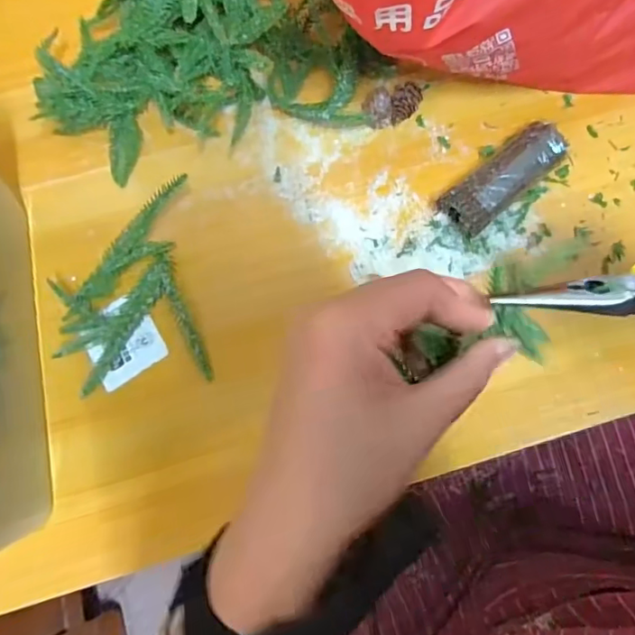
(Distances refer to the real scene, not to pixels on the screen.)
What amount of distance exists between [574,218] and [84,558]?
416 millimetres

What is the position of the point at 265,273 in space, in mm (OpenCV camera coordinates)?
(-35, -37, 422)

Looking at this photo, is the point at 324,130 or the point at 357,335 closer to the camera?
the point at 357,335

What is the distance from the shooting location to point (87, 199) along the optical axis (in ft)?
1.525

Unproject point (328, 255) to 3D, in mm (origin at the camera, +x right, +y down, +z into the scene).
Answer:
(12, -50, 414)

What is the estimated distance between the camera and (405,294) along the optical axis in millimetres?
186

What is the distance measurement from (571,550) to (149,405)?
326mm

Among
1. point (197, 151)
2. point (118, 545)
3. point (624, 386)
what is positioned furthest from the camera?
point (197, 151)

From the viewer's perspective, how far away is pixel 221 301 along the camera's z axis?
42.2cm

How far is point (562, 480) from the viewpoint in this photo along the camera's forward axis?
1.356 ft

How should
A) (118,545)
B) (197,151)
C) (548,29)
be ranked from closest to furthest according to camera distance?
1. (548,29)
2. (118,545)
3. (197,151)

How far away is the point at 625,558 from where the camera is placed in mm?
370

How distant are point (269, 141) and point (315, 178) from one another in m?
0.054

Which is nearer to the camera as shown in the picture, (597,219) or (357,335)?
(357,335)

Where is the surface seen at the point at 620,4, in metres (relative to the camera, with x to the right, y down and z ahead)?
(0.212, -0.221, 0.319)

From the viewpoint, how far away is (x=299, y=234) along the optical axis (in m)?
0.421

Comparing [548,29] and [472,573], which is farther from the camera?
[472,573]

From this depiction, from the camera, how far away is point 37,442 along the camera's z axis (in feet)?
1.402

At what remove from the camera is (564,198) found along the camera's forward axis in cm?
38.3

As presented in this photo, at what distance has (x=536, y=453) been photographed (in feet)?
1.428

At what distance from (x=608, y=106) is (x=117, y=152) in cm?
40.9

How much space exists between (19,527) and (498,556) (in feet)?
1.085

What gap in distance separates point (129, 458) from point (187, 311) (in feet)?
0.355
